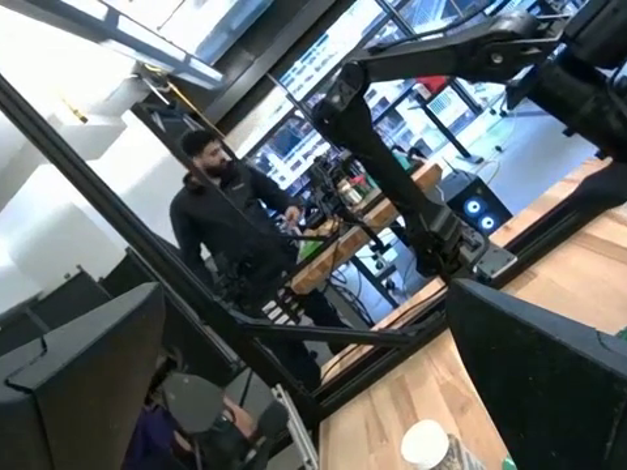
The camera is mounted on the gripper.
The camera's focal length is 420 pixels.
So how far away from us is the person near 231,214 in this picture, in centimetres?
Roughly 197.9 centimetres.
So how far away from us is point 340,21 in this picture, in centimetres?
Roughly 428.5 centimetres.
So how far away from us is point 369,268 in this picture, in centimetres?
Roughly 265.2 centimetres.
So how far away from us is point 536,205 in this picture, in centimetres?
Roughly 83.3 centimetres.
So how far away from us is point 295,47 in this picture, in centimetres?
Roughly 430.8 centimetres.
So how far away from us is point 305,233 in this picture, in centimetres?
Roughly 201.9 centimetres.
